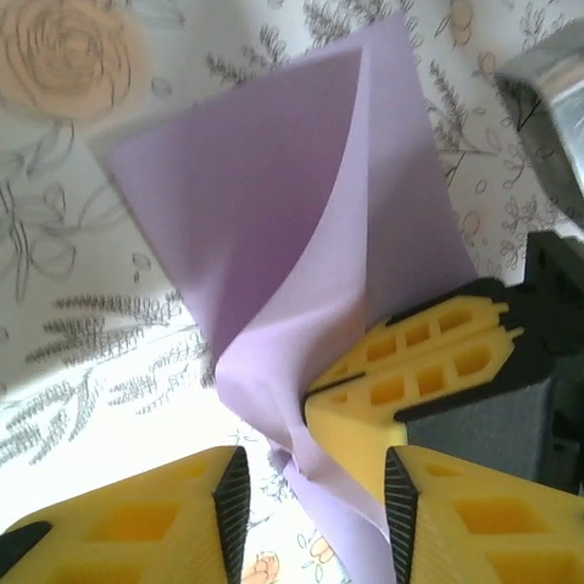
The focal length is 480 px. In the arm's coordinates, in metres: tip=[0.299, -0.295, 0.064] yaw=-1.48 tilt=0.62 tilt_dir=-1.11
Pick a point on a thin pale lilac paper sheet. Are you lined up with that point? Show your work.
Thin pale lilac paper sheet: at (288, 200)
Going straight down, the gripper lands at: (218, 383)
Gap right in the image ≈ 0.024 m
Gap up in the image ≈ 0.049 m
Image right, in the arm's axes = (cos(yaw), sin(yaw)) = (cos(-1.48), sin(-1.48)) = (0.091, -0.996)
Image up, in the arm's axes = (-sin(yaw), cos(yaw)) = (0.996, 0.091)
Move = gap right × image right + gap up × image up = 0.024 × (0.091, -0.996) + 0.049 × (0.996, 0.091) = (0.051, -0.019) m
Target = tip + move = (0.299, -0.295) + (0.051, -0.019) = (0.350, -0.314) m
Distance to move = √(0.051² + (-0.019)²) = 0.054 m
Lined up (within 0.02 m)? 0.054 ≥ 0.02, so no
